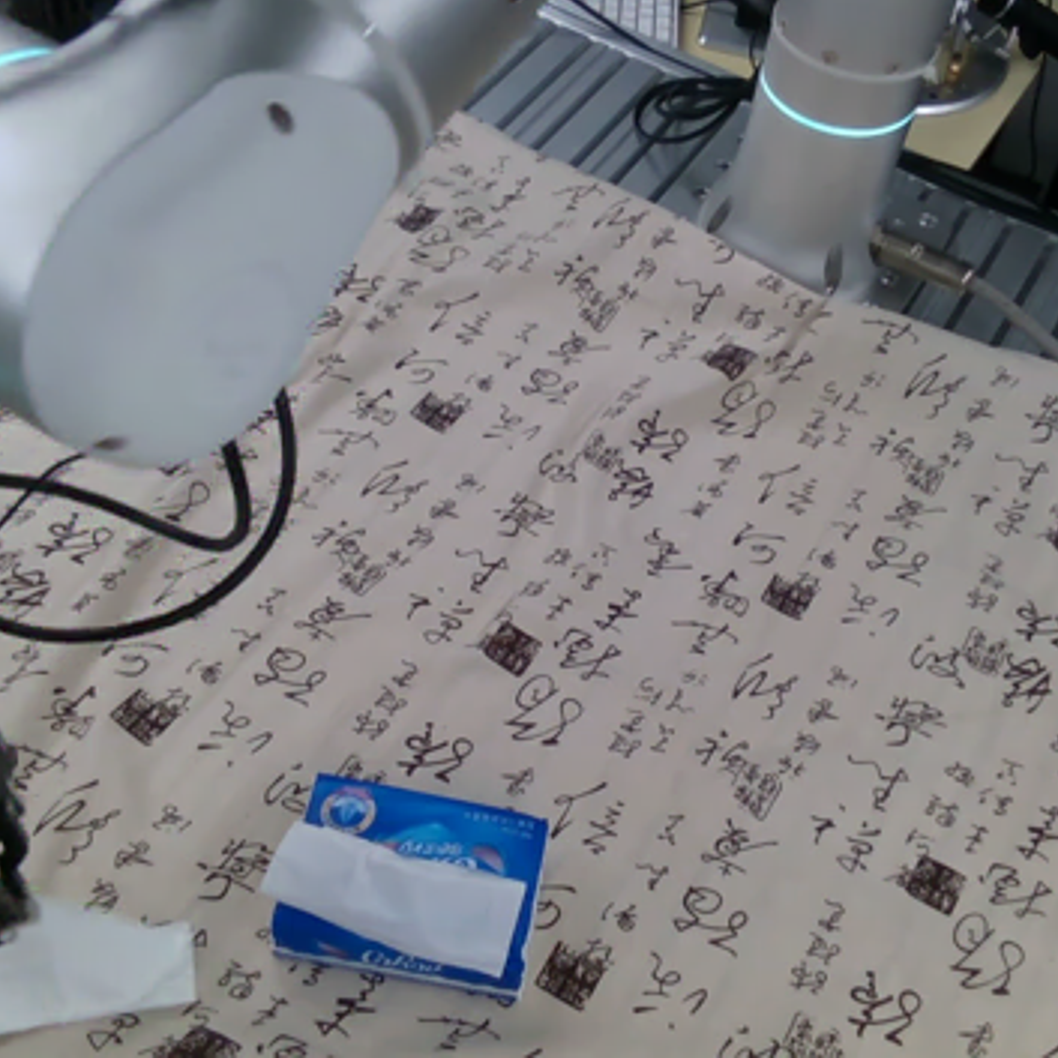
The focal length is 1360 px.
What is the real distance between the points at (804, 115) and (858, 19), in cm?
8.9
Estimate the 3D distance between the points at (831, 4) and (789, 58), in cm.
5.9
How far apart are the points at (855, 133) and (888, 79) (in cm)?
4.8
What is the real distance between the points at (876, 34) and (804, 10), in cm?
5.5
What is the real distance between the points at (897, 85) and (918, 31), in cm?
4.4
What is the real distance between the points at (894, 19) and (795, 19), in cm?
7.3
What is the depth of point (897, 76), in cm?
98.5
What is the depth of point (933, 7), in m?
0.948
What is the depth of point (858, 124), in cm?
101.3
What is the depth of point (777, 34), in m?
1.007
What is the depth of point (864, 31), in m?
0.952
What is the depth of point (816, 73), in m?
0.989
